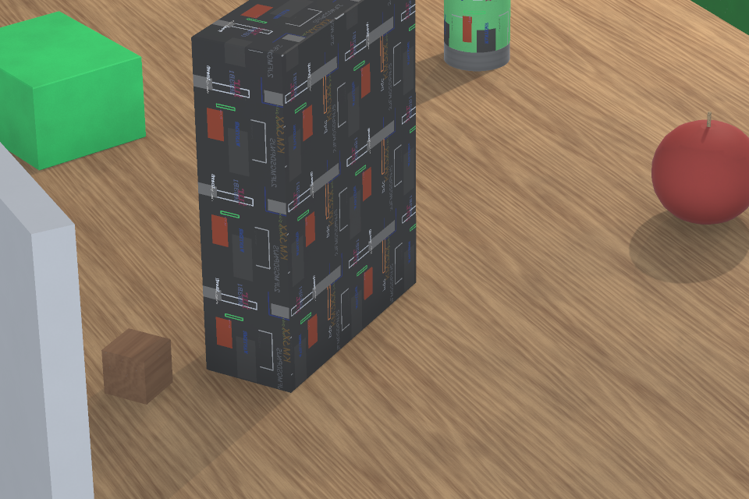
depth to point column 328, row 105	1.48 metres.
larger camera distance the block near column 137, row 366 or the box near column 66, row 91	The box.
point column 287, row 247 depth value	1.47 metres.
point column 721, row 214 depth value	1.68 metres.
